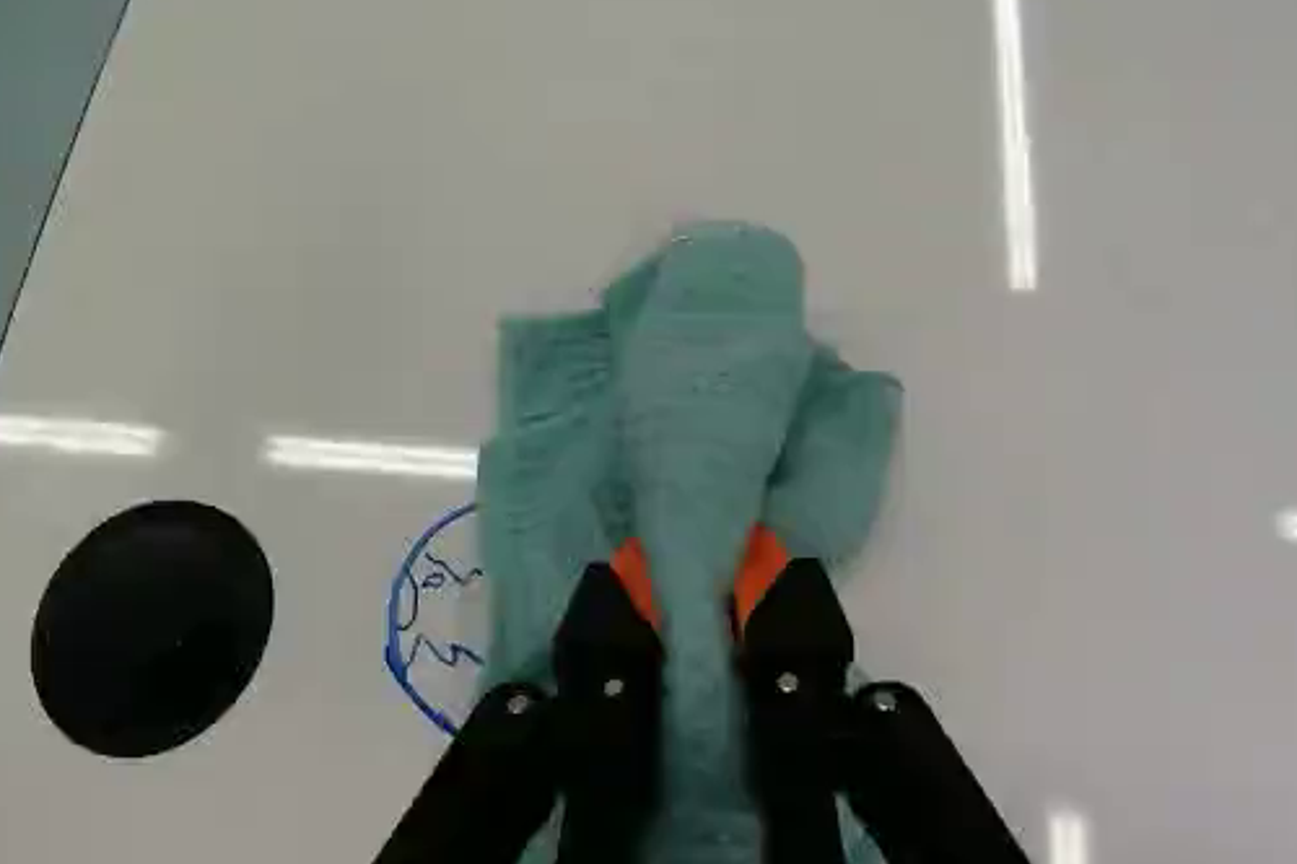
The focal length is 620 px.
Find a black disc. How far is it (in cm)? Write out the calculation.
Pixel: (151, 626)
Endpoints: (55, 724), (247, 531)
Size in pixels = sqrt((247 - 55)^2 + (724 - 531)^2) = 272 px
True size: about 9.0 cm
Distance = focal length * true size / size in pixels = 620 * 9.0 / 272 = 20.5 cm
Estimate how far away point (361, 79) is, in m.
0.284
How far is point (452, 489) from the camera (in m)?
0.232
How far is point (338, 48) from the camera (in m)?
0.289
